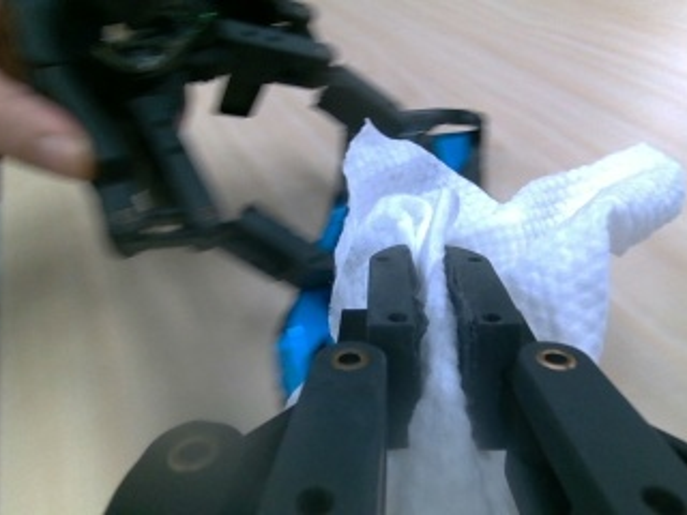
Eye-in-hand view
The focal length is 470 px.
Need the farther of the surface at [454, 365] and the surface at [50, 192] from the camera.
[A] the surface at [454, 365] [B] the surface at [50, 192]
[B]
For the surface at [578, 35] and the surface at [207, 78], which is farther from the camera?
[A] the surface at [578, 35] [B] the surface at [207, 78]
[A]
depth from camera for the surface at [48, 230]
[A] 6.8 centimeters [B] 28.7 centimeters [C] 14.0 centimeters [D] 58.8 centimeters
[B]
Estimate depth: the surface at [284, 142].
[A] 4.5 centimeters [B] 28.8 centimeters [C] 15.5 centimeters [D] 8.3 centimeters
[B]
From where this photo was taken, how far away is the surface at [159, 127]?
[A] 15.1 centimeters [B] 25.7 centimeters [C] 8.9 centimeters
[A]
